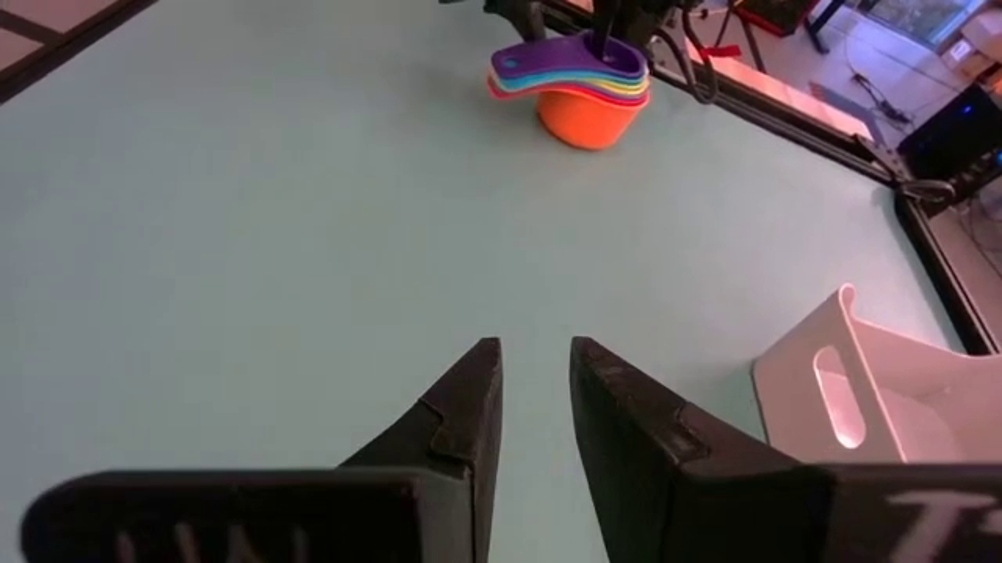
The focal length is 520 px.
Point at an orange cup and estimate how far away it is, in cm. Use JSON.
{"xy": [586, 122], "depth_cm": 40.9}
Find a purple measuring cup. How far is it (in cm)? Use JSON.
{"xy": [561, 53], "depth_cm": 38.1}
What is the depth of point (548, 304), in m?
0.327
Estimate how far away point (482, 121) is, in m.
0.412
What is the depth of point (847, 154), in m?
0.594
